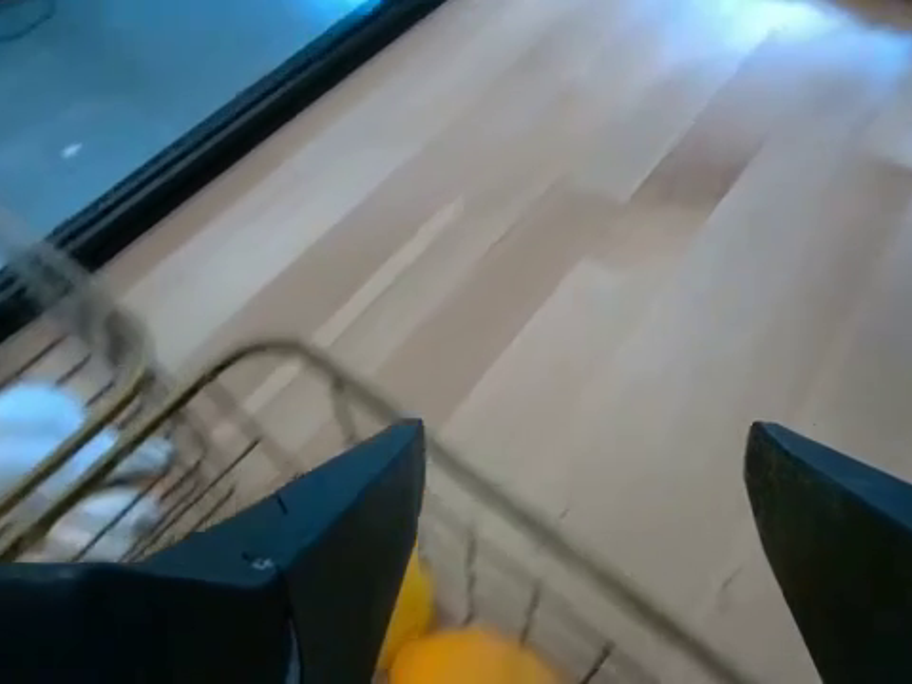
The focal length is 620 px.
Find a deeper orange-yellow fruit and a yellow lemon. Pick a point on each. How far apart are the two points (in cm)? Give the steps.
Deeper orange-yellow fruit: at (460, 656), depth ~ 20.8 cm
Yellow lemon: at (415, 605), depth ~ 23.1 cm
Difference in the image plane ~ 2.1 cm
Depth difference = 23.1 - 20.8 = 2.3 cm
Total distance = sqrt(difference in the image plane**2 + depth difference**2) = sqrt(2.1**2 + 2.3**2) = 3.1 cm
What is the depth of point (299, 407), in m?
0.322
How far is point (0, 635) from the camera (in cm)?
3.7
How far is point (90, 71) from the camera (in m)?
1.975
